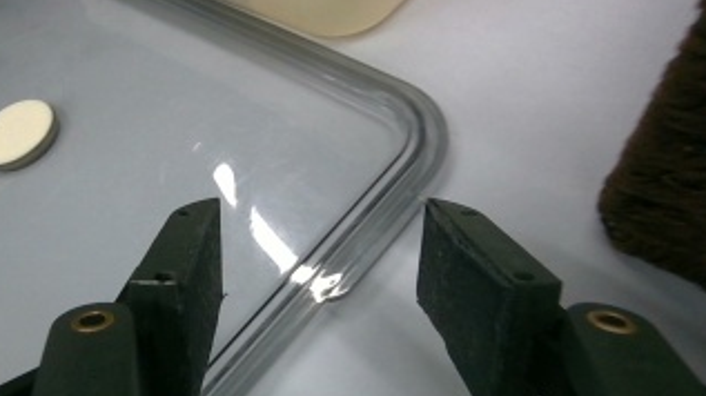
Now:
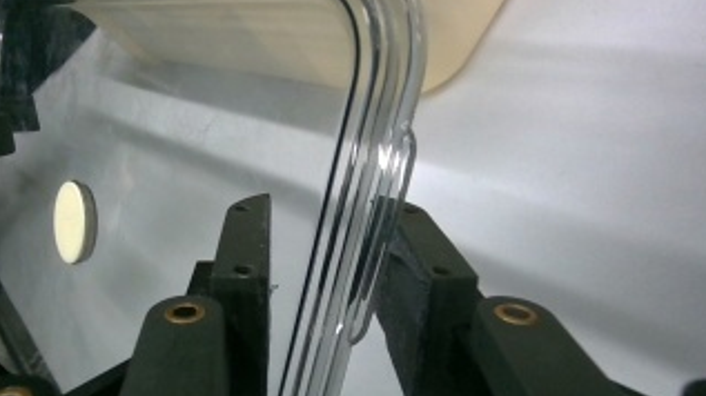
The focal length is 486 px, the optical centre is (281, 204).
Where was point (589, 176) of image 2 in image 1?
[473, 137]
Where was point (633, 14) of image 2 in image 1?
[537, 11]
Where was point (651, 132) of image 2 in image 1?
[530, 110]
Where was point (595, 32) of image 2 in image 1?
[504, 17]
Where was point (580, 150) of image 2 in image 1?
[471, 114]
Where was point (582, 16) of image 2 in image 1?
[496, 2]
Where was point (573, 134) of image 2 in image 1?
[468, 99]
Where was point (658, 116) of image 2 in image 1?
[538, 99]
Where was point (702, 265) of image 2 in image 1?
[546, 224]
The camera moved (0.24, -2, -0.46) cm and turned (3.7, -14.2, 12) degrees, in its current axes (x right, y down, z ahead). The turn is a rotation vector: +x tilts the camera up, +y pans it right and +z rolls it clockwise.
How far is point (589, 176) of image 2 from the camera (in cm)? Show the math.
Match in image 1: (473, 137)
Lens distortion: small
With the camera's turn undone = (473, 137) rotated by (-3.7, 14.2, -12) degrees = (608, 105)
Shift in y = 105 − 176 = -71 px
Pixels from centre = 105 − 204 = -99 px
Depth = (focal length × move down − pixels from centre × move ahead) / shift = (486 × (-2) − (-99) × (-0.46)) / (-71) = (-972 − 45.54) / (-71) = -1017.54 / (-71) = 14.3 cm
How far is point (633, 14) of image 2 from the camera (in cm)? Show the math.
Match in image 1: (537, 11)
Lens distortion: small
With the camera's turn undone = (537, 11) rotated by (-3.7, 14.2, -12) degrees = (652, -52)
Shift in y = -52 − 14 = -66 px
Pixels from centre = -52 − 204 = -256 px
Depth = (focal length × move down − pixels from centre × move ahead) / shift = (486 × (-2) − (-256) × (-0.46)) / (-66) = (-972 − 117.76) / (-66) = -1089.76 / (-66) = 16.5 cm
